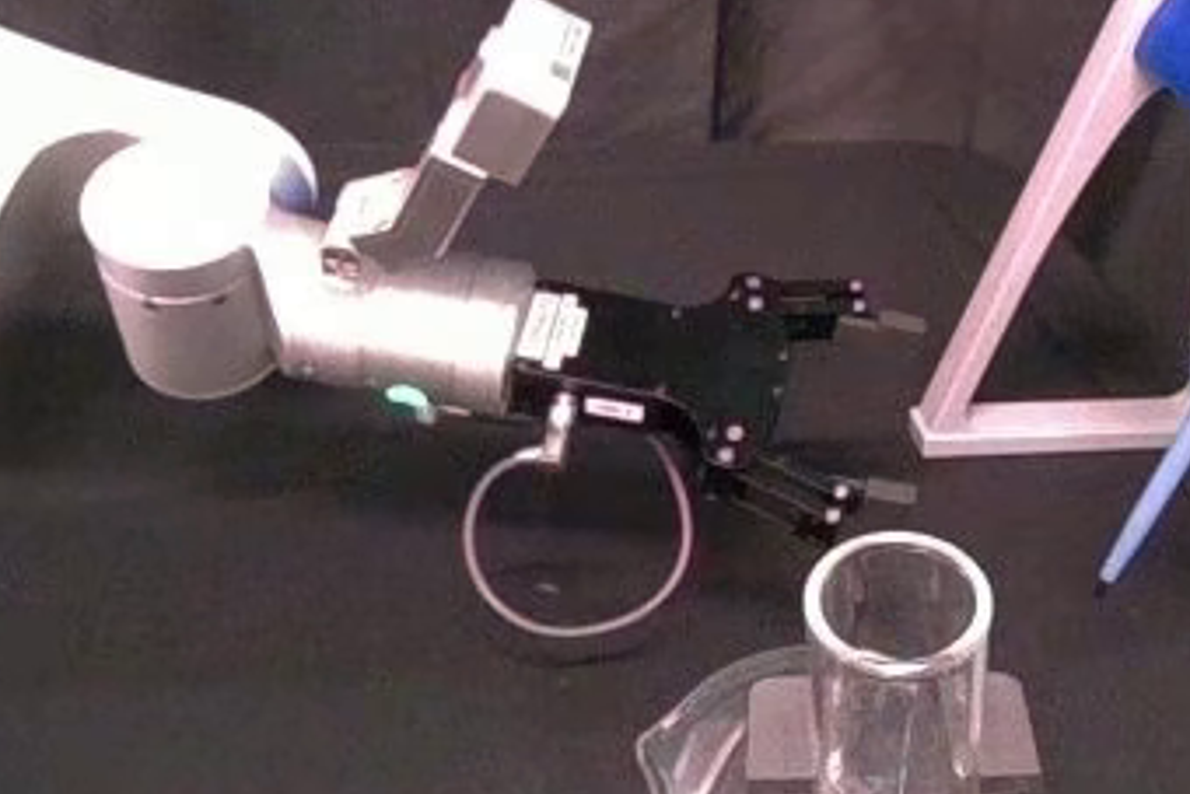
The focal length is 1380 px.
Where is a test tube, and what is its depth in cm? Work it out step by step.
Pixel: (897, 599)
Edge pixels: (817, 766), (978, 766)
Size in the image = 978 - 817 = 161 px
True size ≈ 1.8 cm
Distance from the camera = focal length * true size / size in the image = 1380 * 1.8 / 161 = 15.4 cm
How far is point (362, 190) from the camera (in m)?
0.462
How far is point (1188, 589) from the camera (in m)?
0.603
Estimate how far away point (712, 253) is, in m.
0.817
